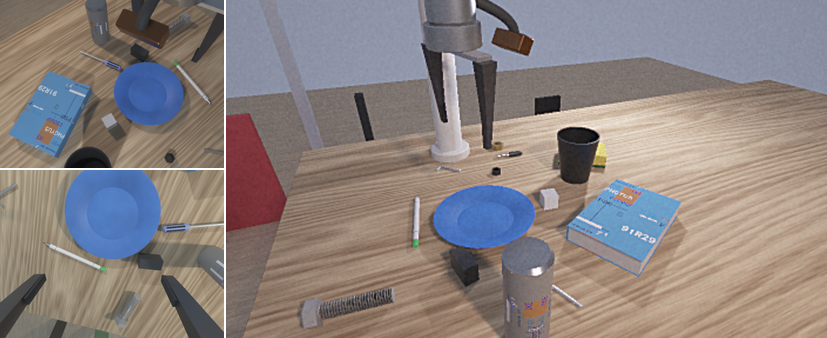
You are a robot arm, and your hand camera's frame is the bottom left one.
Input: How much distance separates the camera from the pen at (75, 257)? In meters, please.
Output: 0.307m.
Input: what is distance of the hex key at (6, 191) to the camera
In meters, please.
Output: 0.258m.
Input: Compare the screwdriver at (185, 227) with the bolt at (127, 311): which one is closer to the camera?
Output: The screwdriver.
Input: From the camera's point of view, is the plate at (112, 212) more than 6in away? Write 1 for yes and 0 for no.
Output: 1
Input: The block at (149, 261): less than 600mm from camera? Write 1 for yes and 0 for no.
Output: 1
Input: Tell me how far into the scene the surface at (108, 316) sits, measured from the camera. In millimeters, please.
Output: 392mm.
